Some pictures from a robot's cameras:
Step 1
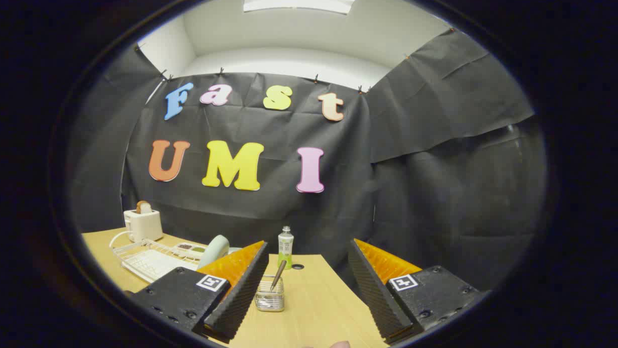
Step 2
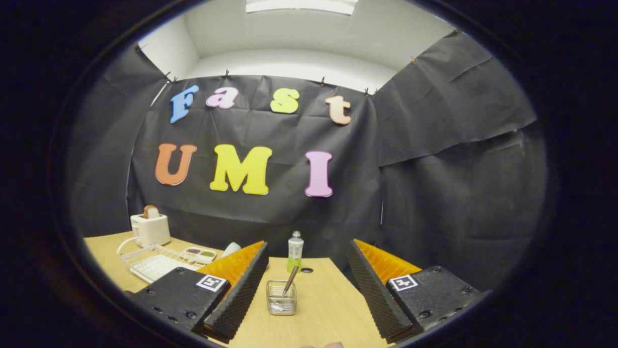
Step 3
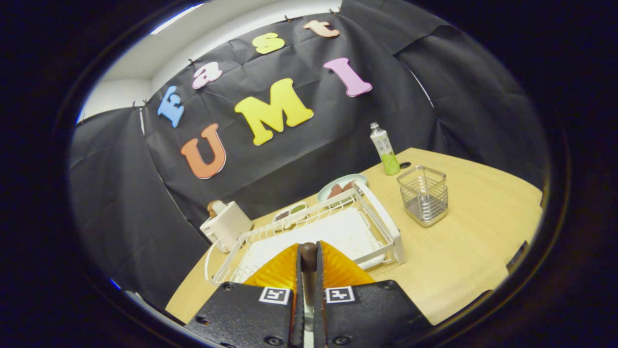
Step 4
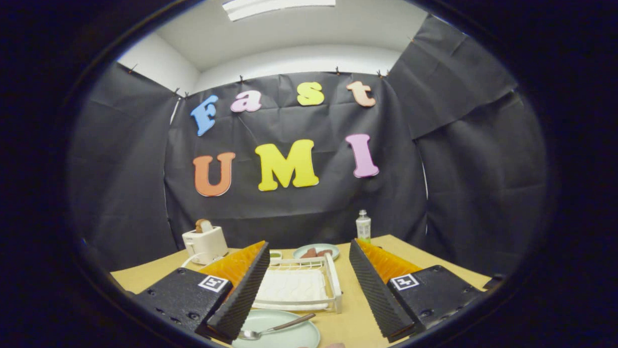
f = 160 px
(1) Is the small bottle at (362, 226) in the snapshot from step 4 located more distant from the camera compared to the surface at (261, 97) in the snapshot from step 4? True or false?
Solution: false
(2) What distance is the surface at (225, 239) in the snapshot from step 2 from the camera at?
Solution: 75.7 centimetres
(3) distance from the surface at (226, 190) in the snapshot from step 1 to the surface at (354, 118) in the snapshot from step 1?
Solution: 101.2 centimetres
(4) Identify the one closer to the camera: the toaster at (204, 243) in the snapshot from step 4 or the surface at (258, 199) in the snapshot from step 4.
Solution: the toaster at (204, 243) in the snapshot from step 4
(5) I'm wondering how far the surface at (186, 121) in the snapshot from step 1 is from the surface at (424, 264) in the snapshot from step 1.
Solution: 162.4 centimetres
